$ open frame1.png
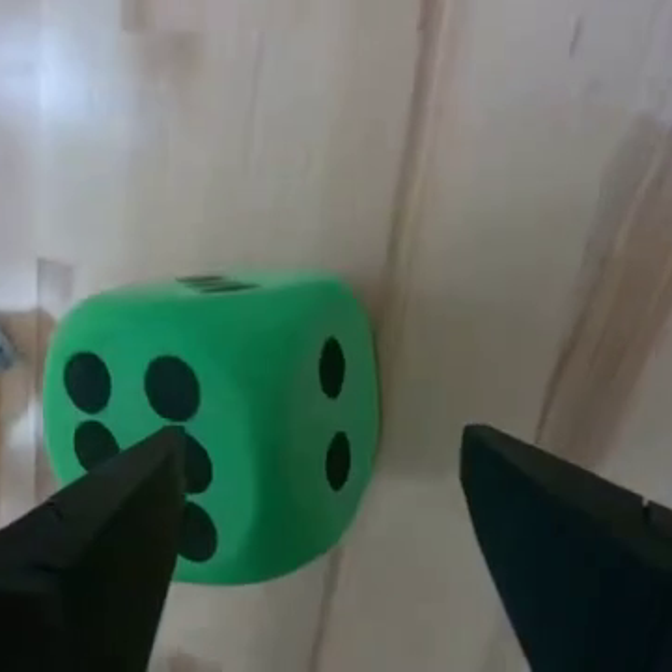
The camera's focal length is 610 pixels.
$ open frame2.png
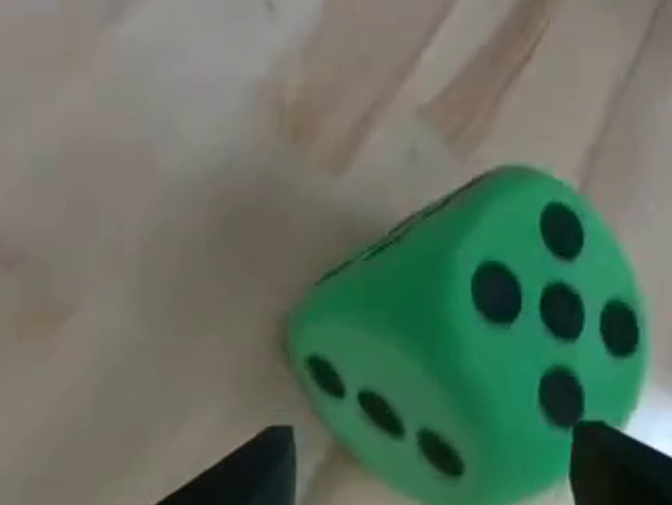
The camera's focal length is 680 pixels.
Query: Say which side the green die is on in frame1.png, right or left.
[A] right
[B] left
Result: [B] left
